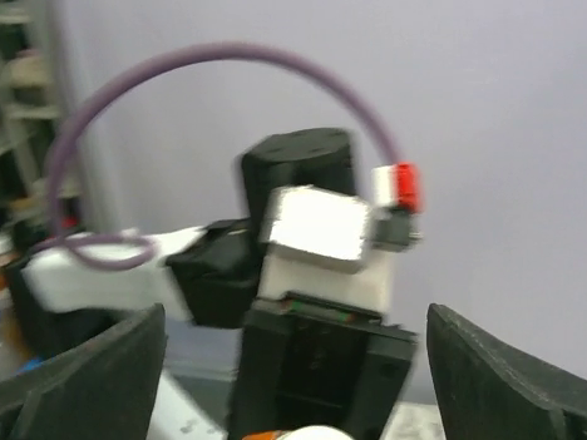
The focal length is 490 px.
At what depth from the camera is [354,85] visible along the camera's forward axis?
0.585 metres

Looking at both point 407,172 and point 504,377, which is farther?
point 407,172

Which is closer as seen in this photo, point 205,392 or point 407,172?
point 407,172

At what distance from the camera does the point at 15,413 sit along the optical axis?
0.077 meters

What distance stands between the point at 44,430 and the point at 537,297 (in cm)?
69.9

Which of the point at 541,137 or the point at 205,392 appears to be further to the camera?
the point at 205,392

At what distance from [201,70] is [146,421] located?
558mm

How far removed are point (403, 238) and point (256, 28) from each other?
456 mm

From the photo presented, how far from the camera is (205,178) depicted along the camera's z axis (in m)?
0.696

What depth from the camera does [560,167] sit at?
577 millimetres

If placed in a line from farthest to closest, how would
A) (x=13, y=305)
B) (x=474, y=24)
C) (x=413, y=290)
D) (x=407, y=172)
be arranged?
(x=413, y=290), (x=474, y=24), (x=13, y=305), (x=407, y=172)

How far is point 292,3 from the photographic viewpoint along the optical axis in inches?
22.05

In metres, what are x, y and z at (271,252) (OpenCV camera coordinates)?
(-0.009, 0.014, 0.208)

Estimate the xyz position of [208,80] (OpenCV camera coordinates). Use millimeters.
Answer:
(-105, -173, 630)

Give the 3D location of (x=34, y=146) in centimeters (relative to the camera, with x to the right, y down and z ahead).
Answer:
(-111.5, -31.6, 218.3)

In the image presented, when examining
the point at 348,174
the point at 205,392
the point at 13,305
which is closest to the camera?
the point at 348,174

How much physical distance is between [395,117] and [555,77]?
0.583 ft

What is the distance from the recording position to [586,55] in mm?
517

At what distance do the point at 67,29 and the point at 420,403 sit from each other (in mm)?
747

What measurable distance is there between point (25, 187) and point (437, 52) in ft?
7.300

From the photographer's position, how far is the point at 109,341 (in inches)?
4.48

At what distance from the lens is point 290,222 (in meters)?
0.192

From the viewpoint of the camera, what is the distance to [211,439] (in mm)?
523
